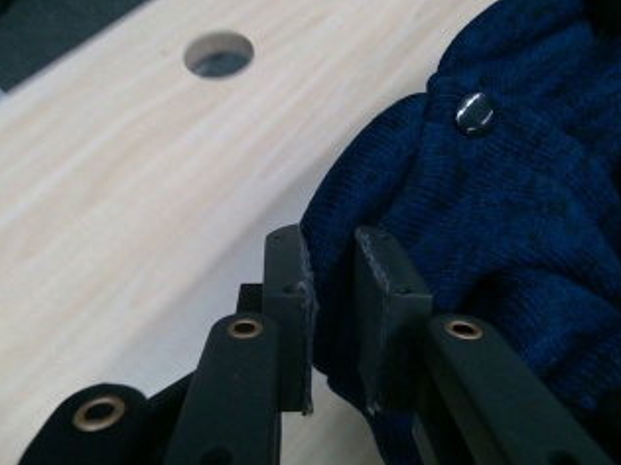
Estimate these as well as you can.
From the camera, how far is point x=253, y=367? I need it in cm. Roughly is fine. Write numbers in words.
Six centimetres.
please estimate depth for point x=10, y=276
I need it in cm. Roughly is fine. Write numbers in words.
Twenty-two centimetres.
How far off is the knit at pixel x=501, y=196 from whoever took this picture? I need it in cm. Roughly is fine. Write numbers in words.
Eleven centimetres.
